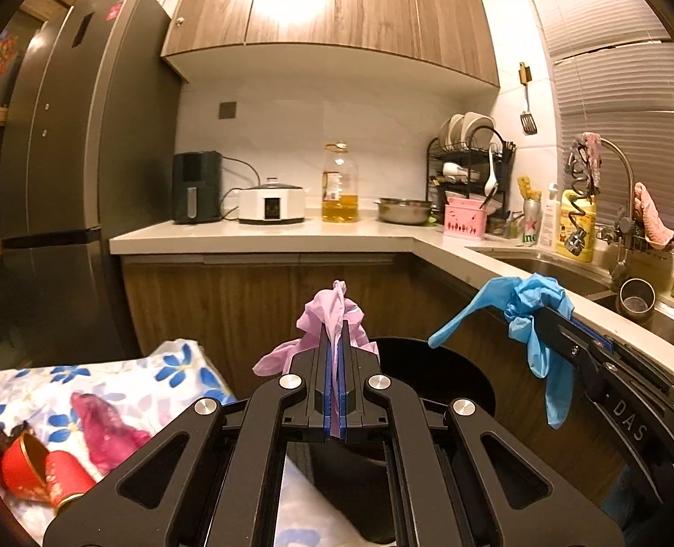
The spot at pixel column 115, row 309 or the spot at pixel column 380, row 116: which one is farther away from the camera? the spot at pixel column 380, row 116
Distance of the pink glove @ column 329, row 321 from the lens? 11.8 cm
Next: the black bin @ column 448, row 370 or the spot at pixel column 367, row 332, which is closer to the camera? the black bin @ column 448, row 370
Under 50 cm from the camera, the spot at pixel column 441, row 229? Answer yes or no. no
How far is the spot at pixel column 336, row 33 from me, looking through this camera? 74.7 cm
